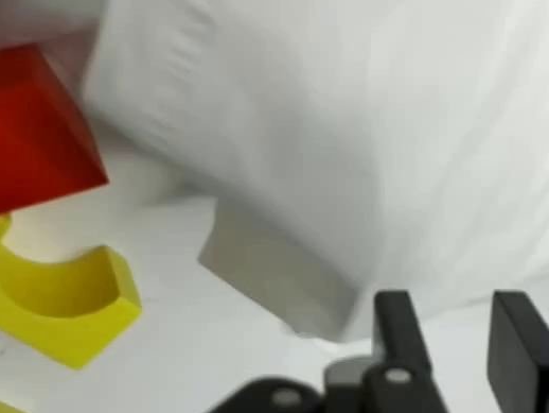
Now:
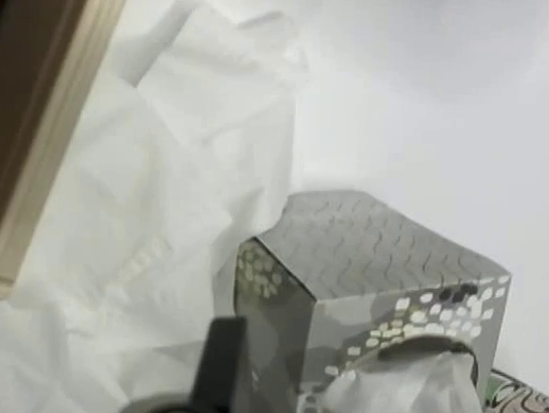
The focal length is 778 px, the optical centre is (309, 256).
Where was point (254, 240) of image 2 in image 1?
out of view
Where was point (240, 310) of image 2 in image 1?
out of view
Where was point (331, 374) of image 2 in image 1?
out of view
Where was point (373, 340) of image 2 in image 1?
out of view
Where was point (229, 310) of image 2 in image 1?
out of view
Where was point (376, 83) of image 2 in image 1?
out of view
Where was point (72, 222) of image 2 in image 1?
out of view
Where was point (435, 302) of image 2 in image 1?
out of view
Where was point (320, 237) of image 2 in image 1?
out of view
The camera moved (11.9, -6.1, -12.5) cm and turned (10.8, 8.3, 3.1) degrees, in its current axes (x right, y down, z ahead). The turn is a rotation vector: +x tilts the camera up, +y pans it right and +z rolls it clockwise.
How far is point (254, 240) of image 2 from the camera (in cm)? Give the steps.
In image 1: out of view, so can't triangulate
Estimated depth ≈ 34.8 cm
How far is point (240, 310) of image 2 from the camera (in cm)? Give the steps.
In image 1: out of view, so can't triangulate
Estimated depth ≈ 35.2 cm
